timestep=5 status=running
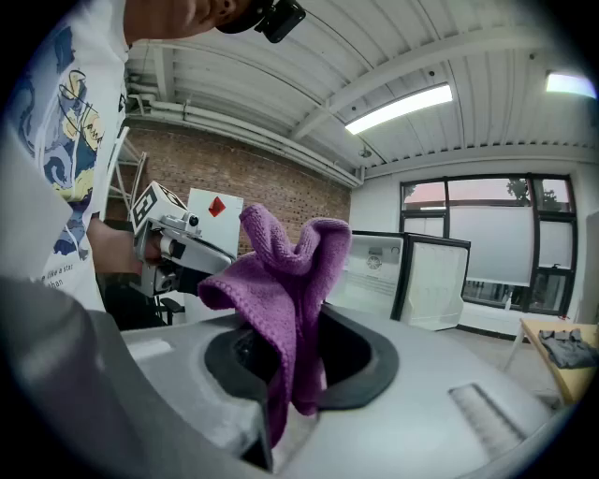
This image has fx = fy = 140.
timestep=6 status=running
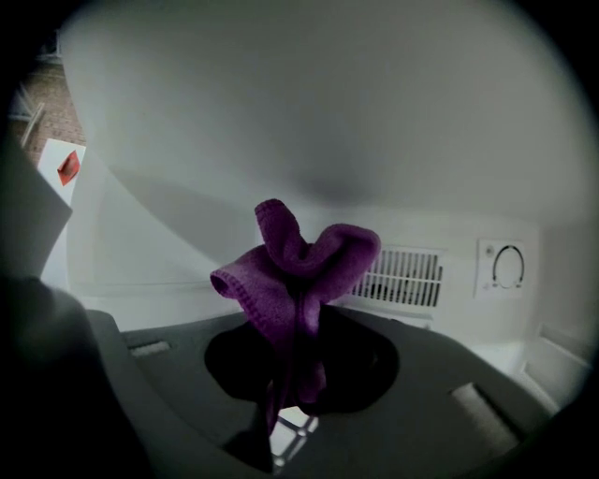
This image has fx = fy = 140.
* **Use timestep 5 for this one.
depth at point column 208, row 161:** 1.47 meters.
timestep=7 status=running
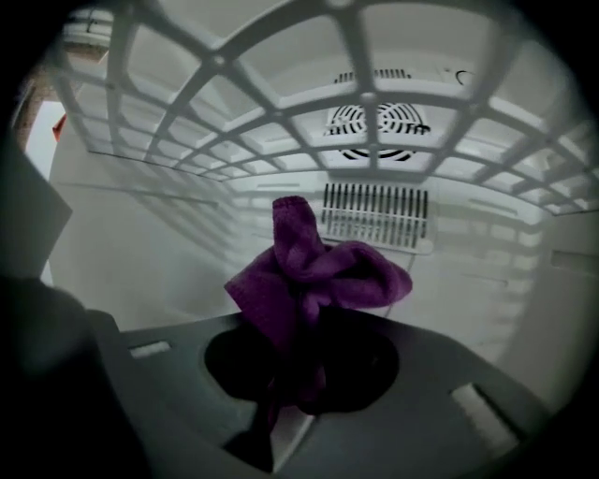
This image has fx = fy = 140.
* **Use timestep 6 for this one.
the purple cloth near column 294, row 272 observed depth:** 0.09 meters.
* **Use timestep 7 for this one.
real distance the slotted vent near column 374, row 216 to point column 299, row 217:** 0.07 meters.
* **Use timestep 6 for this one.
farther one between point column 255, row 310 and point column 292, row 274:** Point column 292, row 274.
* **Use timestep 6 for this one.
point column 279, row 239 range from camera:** 0.09 meters.
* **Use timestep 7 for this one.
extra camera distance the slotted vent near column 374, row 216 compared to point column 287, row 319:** 0.03 meters.
